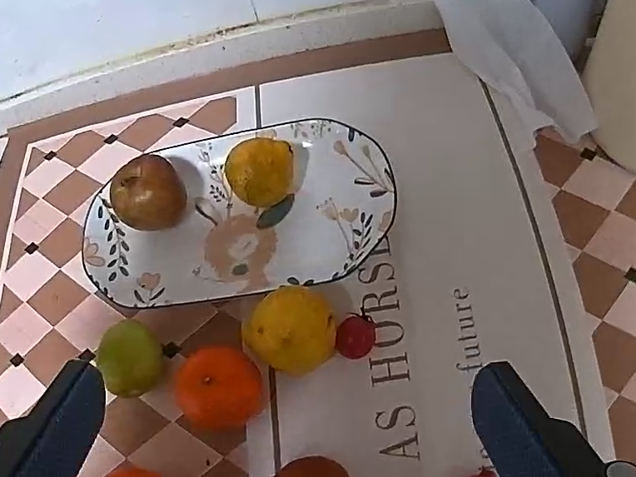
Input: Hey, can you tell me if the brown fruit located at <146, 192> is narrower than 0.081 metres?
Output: yes
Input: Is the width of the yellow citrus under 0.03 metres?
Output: no
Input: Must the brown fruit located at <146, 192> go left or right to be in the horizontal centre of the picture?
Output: right
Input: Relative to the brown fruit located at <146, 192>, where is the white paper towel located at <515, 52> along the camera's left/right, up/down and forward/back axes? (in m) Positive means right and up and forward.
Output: (+0.333, +0.137, +0.024)
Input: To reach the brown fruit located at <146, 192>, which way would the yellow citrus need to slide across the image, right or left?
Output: left
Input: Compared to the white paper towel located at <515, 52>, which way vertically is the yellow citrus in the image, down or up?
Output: down
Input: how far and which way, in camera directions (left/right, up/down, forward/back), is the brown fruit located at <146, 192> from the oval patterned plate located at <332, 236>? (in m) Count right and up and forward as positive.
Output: (-0.152, +0.035, -0.005)
